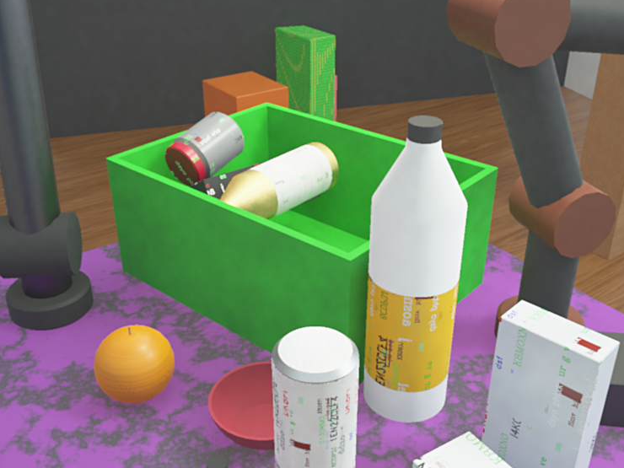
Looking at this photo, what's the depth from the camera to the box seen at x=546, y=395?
Somewhere near 0.613 m.
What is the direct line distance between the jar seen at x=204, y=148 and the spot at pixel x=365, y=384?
It's about 0.384 m.
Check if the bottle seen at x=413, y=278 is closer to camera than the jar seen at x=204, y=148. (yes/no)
Yes
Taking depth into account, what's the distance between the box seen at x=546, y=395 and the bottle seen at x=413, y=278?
Best guess: 0.152 m.
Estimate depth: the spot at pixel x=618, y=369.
It's 0.729 m away.
